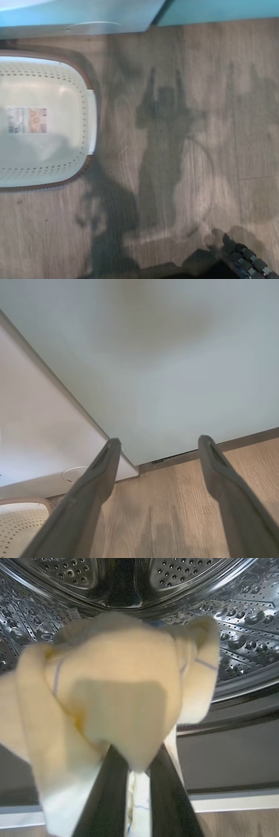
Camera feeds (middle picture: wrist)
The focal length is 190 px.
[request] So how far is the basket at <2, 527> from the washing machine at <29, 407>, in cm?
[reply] Around 41.1 centimeters.
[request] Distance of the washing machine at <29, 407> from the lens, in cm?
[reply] Around 29.3 centimeters.
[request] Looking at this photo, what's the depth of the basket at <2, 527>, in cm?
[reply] Around 50.7 centimeters.
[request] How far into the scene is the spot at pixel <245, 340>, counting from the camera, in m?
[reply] Around 0.227 meters.
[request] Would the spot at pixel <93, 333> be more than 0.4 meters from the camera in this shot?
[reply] No.
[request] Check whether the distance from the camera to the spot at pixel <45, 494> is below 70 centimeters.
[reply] Yes.
